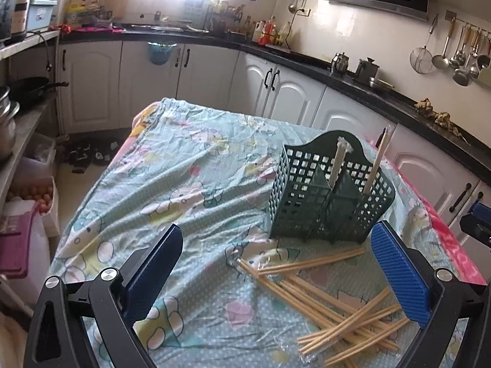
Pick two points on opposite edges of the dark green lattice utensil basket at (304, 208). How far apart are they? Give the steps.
Physical span ≈ 17.4 cm
Edge pixels: (328, 240), (336, 130)
Apparent span = √((336 − 328)² + (240 − 130)²) = 110 px
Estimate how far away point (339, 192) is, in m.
0.315
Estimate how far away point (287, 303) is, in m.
0.245
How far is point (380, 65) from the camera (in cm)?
129.7
